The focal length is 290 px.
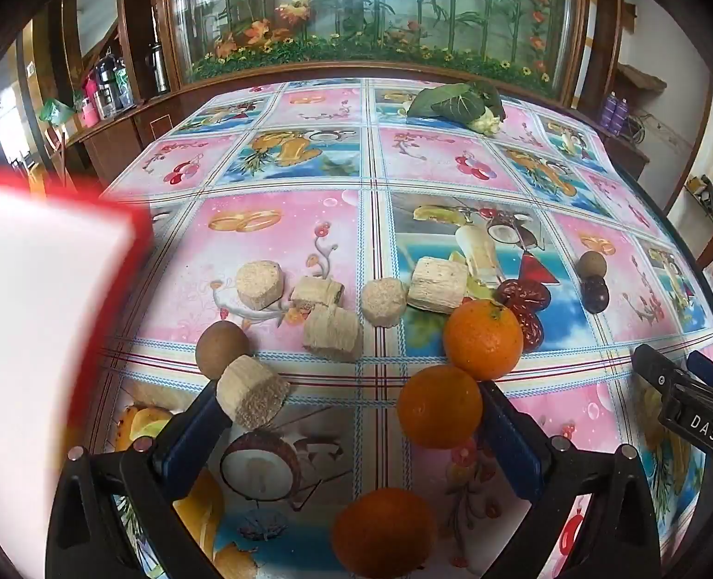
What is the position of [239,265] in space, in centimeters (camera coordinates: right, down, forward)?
(-6.8, -1.4, 15.7)

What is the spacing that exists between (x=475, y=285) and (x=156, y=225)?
9.25 inches

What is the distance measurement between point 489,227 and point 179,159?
12.70 inches

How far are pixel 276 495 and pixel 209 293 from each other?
11.0 cm

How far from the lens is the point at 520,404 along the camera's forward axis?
108 millimetres

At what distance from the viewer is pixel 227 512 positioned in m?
0.078

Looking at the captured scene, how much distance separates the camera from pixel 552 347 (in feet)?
0.413

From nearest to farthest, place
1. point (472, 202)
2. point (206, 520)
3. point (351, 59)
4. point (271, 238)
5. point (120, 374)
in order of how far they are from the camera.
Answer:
point (206, 520)
point (120, 374)
point (271, 238)
point (472, 202)
point (351, 59)

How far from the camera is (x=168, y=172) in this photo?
0.239 m

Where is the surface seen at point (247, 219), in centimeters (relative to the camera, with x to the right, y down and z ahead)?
(-7.5, -4.9, 18.3)

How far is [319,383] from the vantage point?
116 mm

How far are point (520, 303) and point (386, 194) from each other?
0.405 ft

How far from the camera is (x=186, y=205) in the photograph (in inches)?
7.83

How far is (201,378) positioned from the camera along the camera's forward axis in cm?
11.3

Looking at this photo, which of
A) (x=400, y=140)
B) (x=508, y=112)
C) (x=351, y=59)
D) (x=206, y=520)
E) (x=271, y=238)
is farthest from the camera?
(x=351, y=59)

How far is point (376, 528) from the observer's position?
0.191 ft

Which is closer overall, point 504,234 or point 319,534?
point 319,534

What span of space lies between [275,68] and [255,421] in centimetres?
125.2

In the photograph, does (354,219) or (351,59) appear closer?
(354,219)

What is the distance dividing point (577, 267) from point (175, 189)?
1.124ft

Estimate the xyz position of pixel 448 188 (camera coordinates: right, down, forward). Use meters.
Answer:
(0.073, -0.081, 0.211)

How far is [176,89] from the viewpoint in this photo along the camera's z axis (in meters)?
0.873

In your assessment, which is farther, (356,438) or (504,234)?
(504,234)
